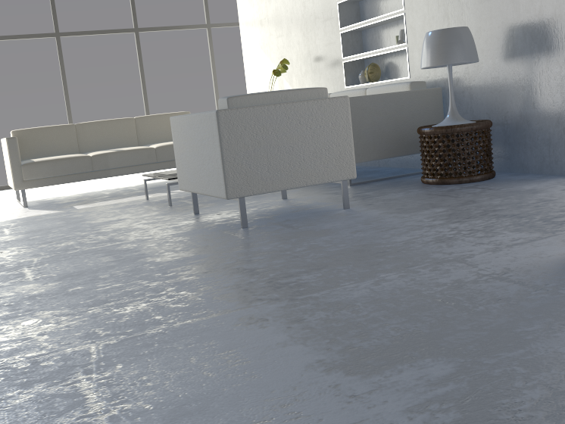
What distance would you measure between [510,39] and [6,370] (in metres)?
3.57

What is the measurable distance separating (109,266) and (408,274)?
127 centimetres

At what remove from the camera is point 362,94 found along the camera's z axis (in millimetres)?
5282

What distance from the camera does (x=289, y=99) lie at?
3.44 m

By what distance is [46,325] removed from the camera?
1.99 metres

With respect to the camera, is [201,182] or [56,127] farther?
[56,127]

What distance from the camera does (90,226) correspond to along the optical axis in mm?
3977

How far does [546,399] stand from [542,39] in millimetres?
3206

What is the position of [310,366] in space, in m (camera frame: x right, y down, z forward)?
(0.06, 0.34, 1.47)

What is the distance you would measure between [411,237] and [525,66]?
76.4 inches

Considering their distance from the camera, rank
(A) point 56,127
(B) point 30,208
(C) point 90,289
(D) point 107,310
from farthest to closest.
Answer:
(A) point 56,127, (B) point 30,208, (C) point 90,289, (D) point 107,310

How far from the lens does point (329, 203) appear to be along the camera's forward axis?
3.87 meters

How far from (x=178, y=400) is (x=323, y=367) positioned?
1.04ft

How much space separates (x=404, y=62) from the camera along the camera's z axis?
547cm

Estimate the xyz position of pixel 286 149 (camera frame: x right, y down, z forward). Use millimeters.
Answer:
(20, -315, 3383)

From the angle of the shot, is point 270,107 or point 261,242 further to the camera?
point 270,107

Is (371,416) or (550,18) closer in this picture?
(371,416)

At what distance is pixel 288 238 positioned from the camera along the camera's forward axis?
2.94 metres

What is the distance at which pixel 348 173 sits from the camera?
3.56 m

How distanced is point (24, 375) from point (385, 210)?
220 centimetres

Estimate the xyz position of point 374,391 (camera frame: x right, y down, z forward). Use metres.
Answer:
(0.18, 0.35, 1.31)

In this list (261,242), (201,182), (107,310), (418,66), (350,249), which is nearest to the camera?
(107,310)

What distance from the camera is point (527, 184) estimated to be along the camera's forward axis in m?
3.77
